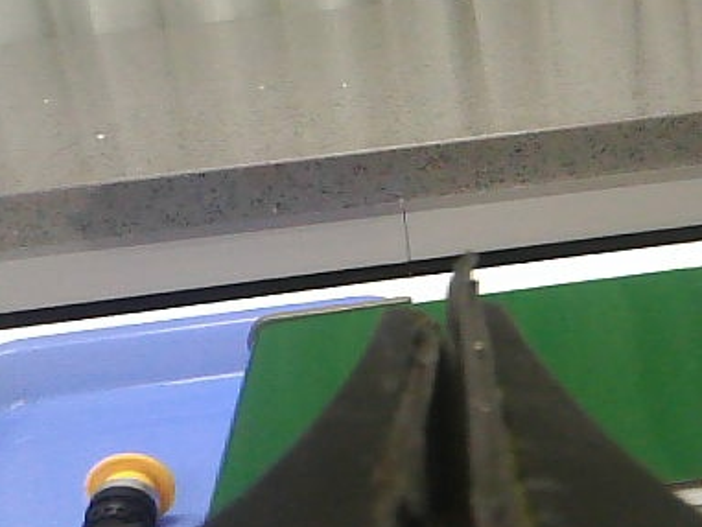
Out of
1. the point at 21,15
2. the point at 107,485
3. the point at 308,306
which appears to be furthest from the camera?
the point at 21,15

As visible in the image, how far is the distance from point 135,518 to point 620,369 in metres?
0.210

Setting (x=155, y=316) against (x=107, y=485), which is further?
(x=155, y=316)

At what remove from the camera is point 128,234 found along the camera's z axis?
0.617m

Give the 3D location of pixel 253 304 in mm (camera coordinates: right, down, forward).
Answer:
(-65, 27, 624)

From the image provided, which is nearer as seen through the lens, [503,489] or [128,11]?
[503,489]

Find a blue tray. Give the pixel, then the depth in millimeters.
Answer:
(15,398), 545 millimeters

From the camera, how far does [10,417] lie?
1.767ft

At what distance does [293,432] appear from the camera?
36.7 cm

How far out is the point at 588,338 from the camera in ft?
1.281

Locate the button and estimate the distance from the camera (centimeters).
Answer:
(120,509), 40.4 centimeters

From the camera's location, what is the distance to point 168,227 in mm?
614

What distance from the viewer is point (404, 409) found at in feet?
0.292

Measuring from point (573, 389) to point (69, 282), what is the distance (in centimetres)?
39.6

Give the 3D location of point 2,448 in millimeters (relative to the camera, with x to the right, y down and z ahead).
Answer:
(-180, 94, 512)

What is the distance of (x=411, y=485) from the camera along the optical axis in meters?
0.082

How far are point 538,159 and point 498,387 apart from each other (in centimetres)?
51.8

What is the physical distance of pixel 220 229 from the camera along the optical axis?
2.019 feet

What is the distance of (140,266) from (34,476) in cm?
18.1
